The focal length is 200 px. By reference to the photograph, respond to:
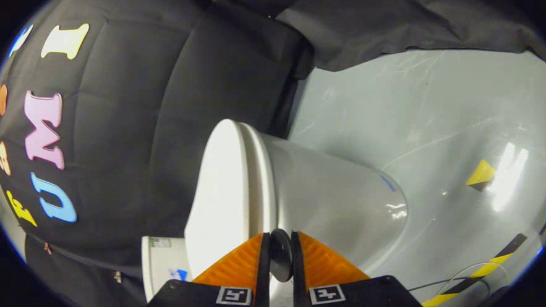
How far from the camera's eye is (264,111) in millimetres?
895

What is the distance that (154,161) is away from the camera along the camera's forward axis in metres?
0.727

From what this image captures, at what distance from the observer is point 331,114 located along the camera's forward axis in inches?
20.61

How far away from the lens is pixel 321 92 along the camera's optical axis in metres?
0.585

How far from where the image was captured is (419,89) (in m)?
0.294

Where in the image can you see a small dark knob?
(281,254)

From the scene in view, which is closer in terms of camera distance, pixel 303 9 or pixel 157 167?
pixel 303 9

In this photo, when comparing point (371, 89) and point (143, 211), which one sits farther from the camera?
point (143, 211)

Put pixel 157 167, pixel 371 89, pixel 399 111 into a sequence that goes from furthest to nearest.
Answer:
pixel 157 167
pixel 371 89
pixel 399 111

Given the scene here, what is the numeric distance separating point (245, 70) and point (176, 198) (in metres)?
0.734

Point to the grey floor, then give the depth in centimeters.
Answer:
(438,107), 25.4 centimeters

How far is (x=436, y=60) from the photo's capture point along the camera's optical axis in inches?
9.83

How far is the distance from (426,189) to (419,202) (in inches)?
1.09

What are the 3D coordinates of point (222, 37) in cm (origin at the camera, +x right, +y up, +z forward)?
(-20.8, 52.9, 64.7)

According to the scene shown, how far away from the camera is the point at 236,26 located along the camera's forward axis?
0.643m

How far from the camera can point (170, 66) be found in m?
0.605

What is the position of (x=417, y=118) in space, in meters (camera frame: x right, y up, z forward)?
(0.269, 0.073, 0.296)

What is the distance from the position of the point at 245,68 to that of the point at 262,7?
1.028 ft

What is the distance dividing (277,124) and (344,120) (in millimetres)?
459
